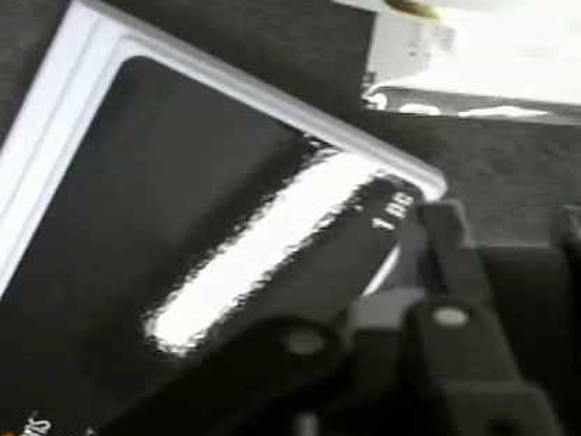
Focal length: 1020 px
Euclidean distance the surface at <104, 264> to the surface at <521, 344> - 21.2 cm
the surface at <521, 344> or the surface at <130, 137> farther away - The surface at <130, 137>
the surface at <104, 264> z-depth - 32.7 cm
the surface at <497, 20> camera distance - 30.2 cm
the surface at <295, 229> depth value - 32.4 cm
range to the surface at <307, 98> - 31.5 cm
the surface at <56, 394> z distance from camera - 35.1 cm
